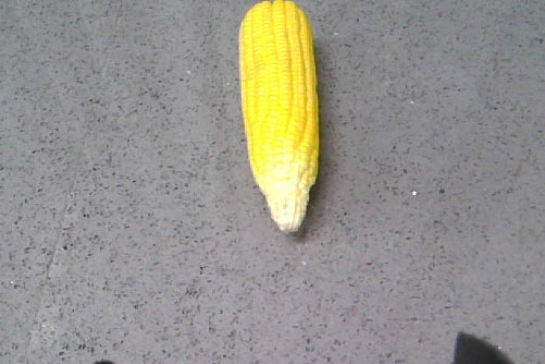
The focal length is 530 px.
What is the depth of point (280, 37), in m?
0.35
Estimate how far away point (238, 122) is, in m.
0.38
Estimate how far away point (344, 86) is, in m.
0.39
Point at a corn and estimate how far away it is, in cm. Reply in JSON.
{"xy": [277, 55], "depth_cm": 34.3}
